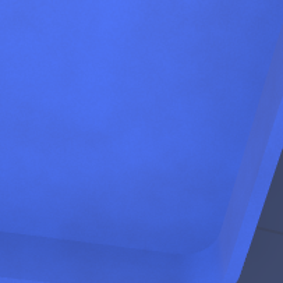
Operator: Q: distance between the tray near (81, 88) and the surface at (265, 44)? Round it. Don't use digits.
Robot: Seven centimetres
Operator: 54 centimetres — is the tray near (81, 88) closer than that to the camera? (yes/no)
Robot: Yes
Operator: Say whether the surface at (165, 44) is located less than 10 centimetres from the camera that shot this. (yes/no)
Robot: No
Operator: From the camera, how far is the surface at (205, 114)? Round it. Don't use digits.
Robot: Twenty-three centimetres
